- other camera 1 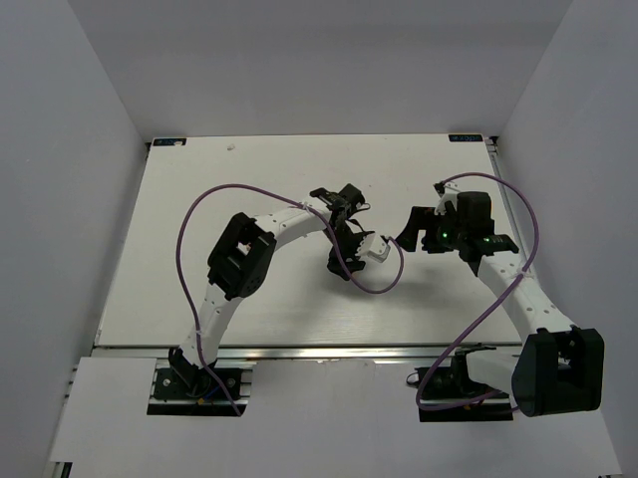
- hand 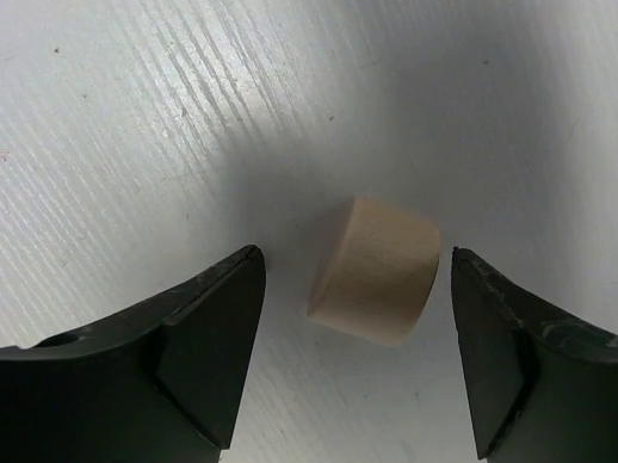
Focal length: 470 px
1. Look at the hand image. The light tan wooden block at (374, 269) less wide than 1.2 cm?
Nope.
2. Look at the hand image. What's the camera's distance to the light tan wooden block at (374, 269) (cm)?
13.4
